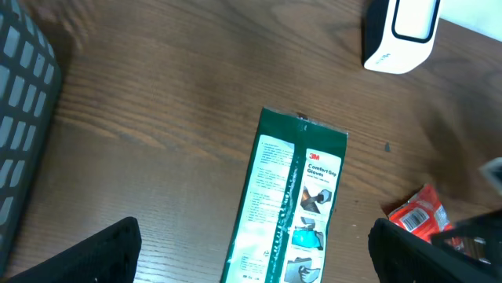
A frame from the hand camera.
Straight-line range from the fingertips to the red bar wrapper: 386 mm.
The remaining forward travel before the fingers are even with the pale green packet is 206 mm.
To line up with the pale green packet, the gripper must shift right.
